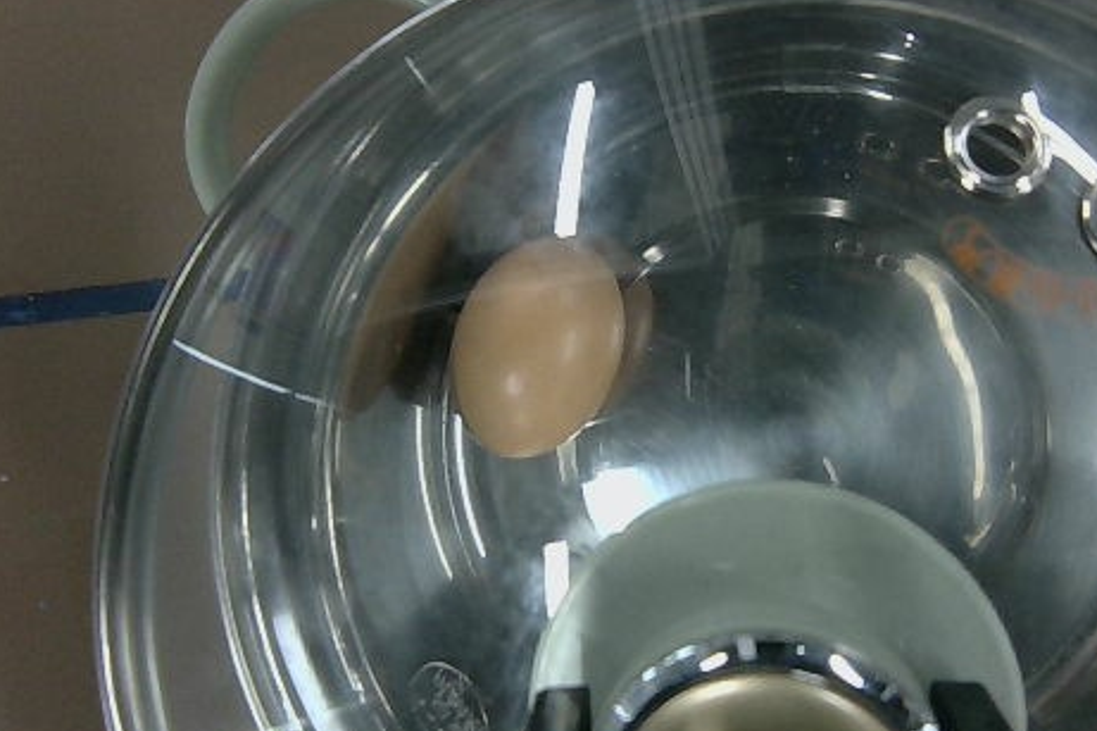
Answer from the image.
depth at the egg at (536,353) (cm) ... 27.2
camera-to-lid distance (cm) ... 26.0
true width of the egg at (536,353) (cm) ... 4.4
